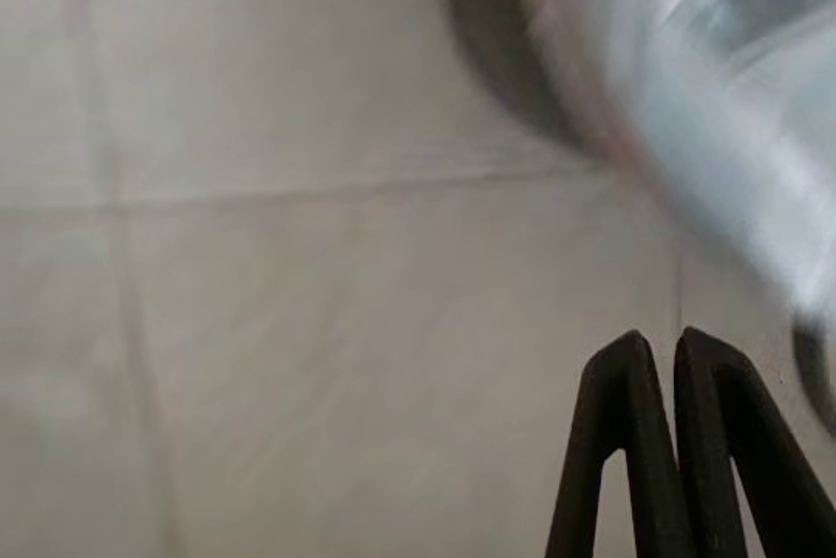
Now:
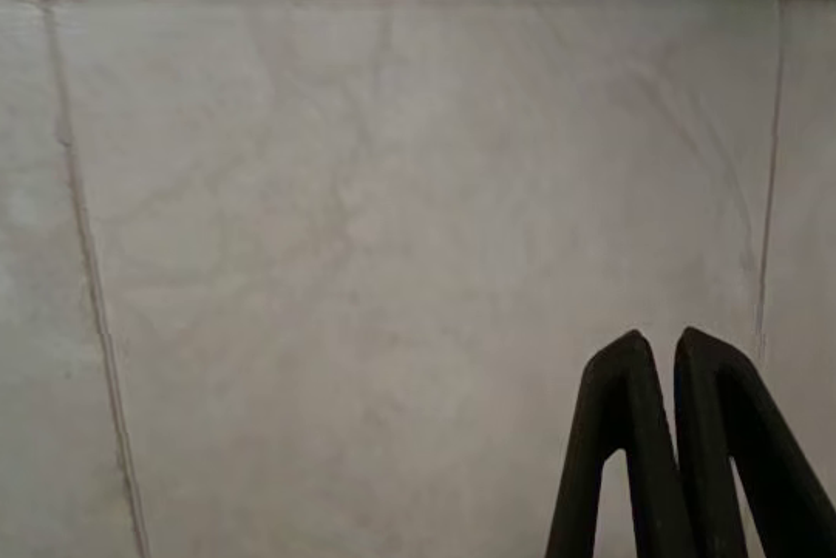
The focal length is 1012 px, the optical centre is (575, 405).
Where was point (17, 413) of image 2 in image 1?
[98, 491]
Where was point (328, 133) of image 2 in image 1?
[315, 289]
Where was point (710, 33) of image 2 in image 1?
[616, 195]
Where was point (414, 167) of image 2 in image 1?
[382, 309]
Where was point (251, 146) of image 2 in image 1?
[259, 301]
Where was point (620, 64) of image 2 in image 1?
[542, 224]
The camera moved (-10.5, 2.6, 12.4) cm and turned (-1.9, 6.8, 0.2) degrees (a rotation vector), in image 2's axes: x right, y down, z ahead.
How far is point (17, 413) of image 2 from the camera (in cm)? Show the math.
Match in image 1: (98, 491)
Lens distortion: small
Without the rotation = (98, 491) rotated by (1.9, -6.8, -0.2) degrees = (-57, 464)
Shift in x = -57 - 17 = -74 px
Pixels from centre = -57 - 575 = -632 px
Depth = (focal length × move right - pixels from centre × move ahead) / shift = (1012 × (-10.5) - (-632) × 12.4) / (-74) = (-10626 - (-7836.8)) / (-74) = -2789.2 / (-74) = 37.7 cm
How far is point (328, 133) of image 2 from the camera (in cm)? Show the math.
Match in image 1: (315, 289)
Lens distortion: small
Without the rotation = (315, 289) rotated by (1.9, -6.8, -0.2) degrees = (180, 251)
Shift in x = 180 - 328 = -148 px
Pixels from centre = 180 - 575 = -395 px
Depth = (focal length × move right - pixels from centre × move ahead) / shift = (1012 × (-10.5) - (-395) × 12.4) / (-148) = (-10626 - (-4898)) / (-148) = -5728 / (-148) = 38.7 cm
